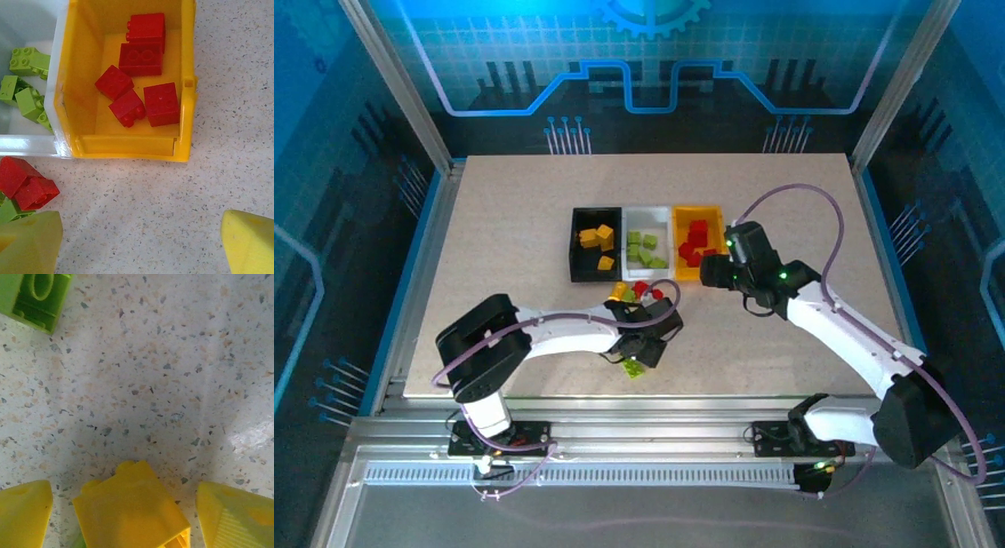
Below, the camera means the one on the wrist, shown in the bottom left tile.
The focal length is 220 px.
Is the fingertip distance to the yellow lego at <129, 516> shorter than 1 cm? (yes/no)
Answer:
No
